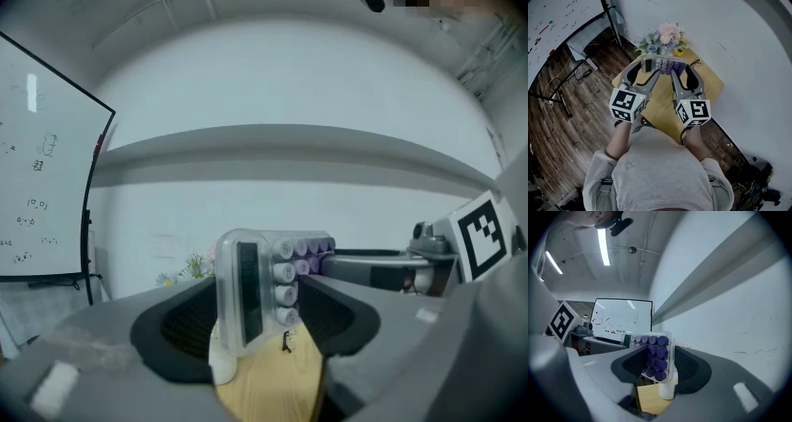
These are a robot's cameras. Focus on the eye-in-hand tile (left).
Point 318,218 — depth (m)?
~0.53 metres
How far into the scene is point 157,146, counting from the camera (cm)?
~51 centimetres
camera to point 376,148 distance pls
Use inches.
~19 inches
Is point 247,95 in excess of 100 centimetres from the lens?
no
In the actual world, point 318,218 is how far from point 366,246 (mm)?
~240 millimetres
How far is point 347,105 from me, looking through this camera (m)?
~0.42 metres
